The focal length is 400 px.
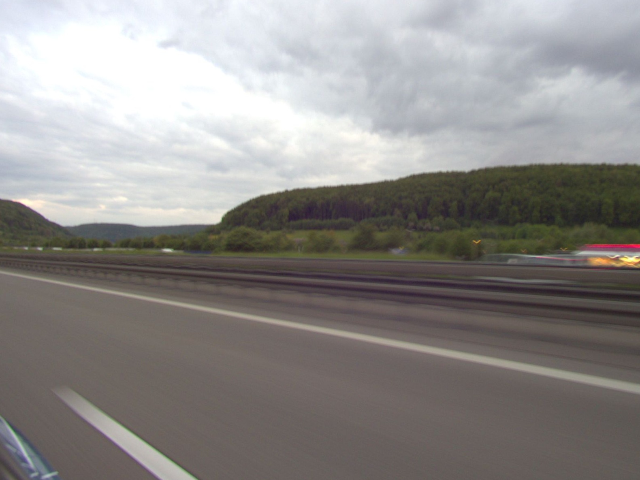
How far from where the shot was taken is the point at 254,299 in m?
12.2

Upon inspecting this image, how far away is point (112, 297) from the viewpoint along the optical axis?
12.9 m

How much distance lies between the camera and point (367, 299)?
26.4ft

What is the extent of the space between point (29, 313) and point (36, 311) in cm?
42

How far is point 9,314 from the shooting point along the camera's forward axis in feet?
32.2

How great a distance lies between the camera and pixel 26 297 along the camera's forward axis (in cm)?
1328

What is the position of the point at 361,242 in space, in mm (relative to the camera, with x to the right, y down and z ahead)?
(8152, 511, 78640)

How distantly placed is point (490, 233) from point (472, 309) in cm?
3615

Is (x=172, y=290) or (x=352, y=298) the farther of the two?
(x=172, y=290)

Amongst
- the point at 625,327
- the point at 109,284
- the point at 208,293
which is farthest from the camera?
the point at 109,284

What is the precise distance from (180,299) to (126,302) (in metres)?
1.43

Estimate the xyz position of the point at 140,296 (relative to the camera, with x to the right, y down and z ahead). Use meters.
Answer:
(-5.80, 1.77, 13.38)

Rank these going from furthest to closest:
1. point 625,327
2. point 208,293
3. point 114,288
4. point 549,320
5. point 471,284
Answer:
point 114,288
point 208,293
point 471,284
point 549,320
point 625,327

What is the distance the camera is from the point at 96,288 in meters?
16.3

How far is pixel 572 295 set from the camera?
786cm

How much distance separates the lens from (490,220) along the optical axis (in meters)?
39.5

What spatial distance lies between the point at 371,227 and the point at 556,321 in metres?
73.7

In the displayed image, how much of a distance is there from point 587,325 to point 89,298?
13.0m

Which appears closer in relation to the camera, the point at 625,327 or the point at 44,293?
the point at 625,327

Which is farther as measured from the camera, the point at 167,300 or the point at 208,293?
the point at 208,293

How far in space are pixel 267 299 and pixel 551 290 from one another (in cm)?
740

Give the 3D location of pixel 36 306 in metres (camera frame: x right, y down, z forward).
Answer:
(-7.53, 1.71, 11.10)

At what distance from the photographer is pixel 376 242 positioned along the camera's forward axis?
259ft
